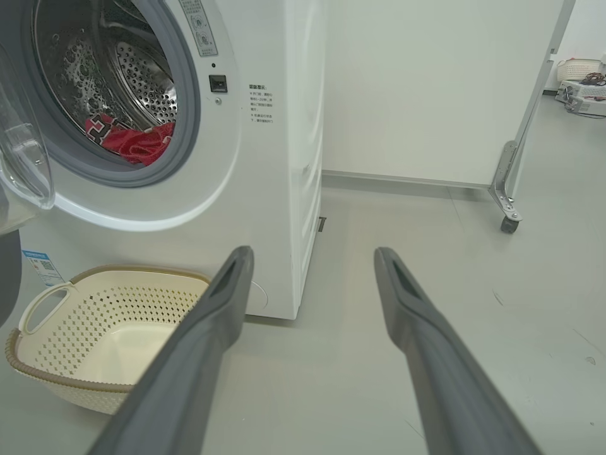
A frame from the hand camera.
**Question:** Please give distance of the white washing machine located at 276,158 from the small basket located at 578,70. Use inches. A rough figure will do.
**Answer:** 132

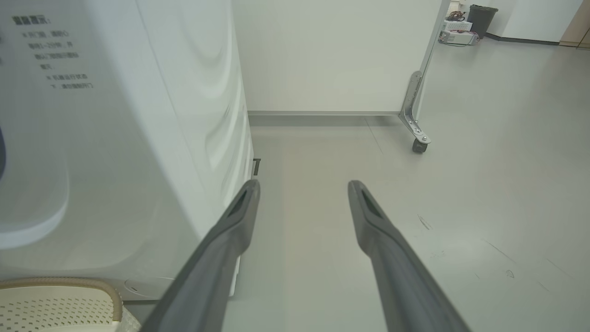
**Question:** Please give distance of the basket located at 60,295 from the caster located at 420,145. Use inches. A rough figure will do.
**Answer:** 37

